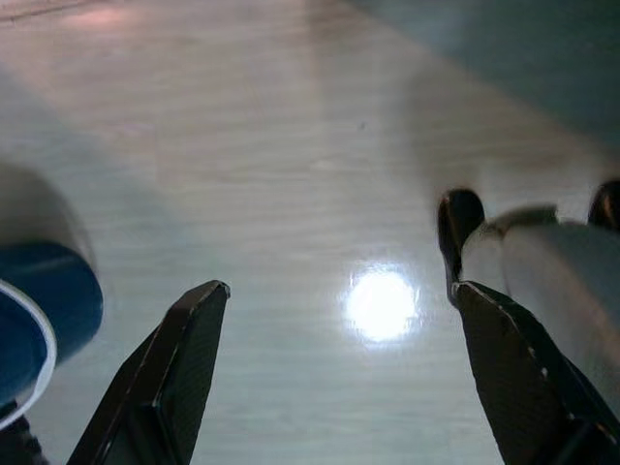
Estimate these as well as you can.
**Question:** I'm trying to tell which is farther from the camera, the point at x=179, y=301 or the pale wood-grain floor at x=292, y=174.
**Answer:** Probably the pale wood-grain floor at x=292, y=174.

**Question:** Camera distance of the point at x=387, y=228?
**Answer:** 24.8 inches or so.

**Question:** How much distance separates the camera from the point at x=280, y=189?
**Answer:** It's 25.1 inches away.

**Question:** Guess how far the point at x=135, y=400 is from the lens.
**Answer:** Estimated at 2.6 inches.

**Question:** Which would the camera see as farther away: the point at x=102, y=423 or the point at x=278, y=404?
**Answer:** The point at x=278, y=404.

